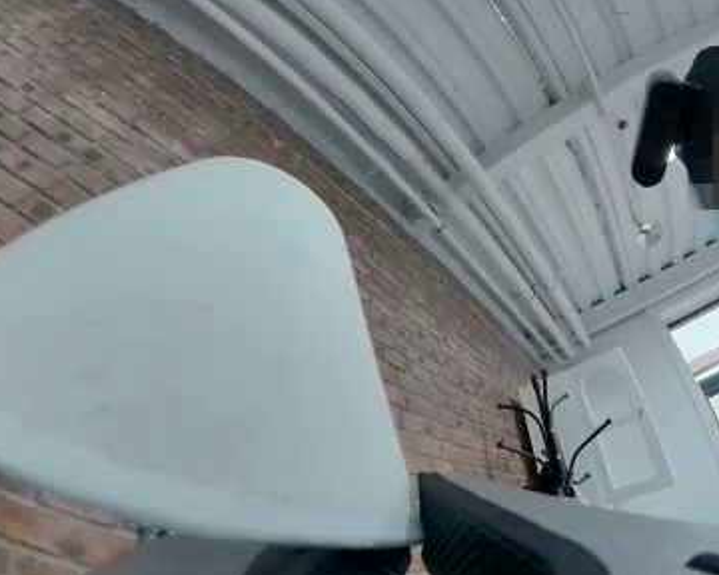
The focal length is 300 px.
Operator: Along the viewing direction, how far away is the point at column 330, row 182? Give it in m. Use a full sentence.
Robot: The point at column 330, row 182 sits 1.17 m from the camera.
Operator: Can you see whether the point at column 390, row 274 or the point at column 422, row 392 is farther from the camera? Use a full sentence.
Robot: Comparing the point at column 390, row 274 with the point at column 422, row 392, the object at greater depth is the point at column 390, row 274.
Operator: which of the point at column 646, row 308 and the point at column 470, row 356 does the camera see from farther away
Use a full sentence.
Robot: Given the point at column 646, row 308 and the point at column 470, row 356, the farther one from the lens is the point at column 646, row 308.
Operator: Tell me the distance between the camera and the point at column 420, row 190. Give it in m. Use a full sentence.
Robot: The scene depth at the point at column 420, row 190 is 1.37 m.
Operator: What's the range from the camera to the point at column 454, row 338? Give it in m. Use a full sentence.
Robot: Relative to the camera, the point at column 454, row 338 sits at a depth of 1.24 m.
